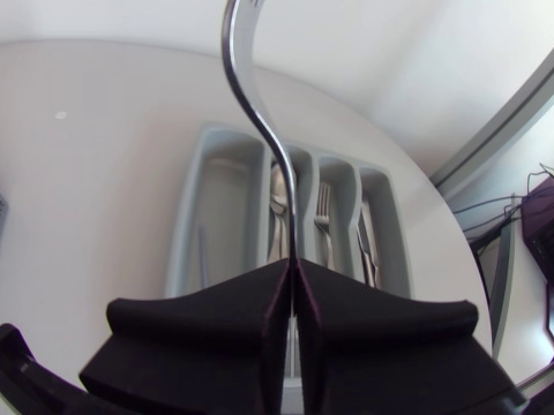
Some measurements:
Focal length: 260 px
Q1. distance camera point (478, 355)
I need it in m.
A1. ~0.034 m

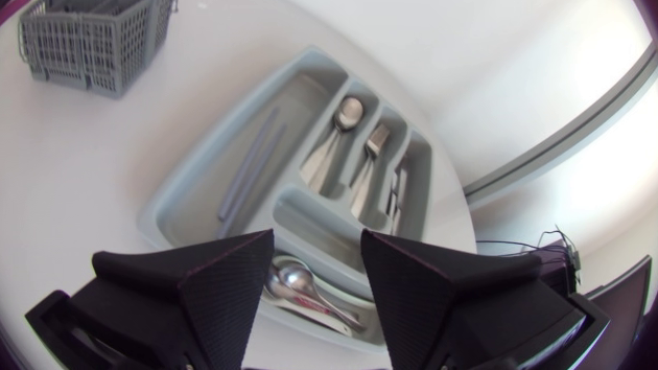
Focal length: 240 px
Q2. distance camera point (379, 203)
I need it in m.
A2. ~0.309 m

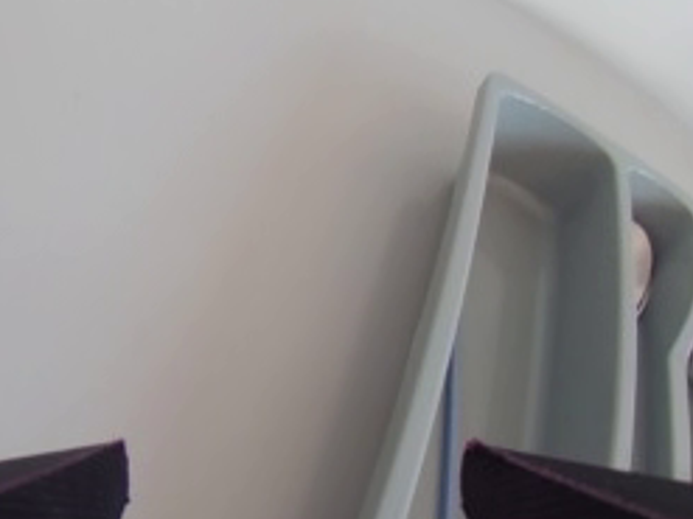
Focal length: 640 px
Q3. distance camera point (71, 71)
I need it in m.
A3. ~0.295 m

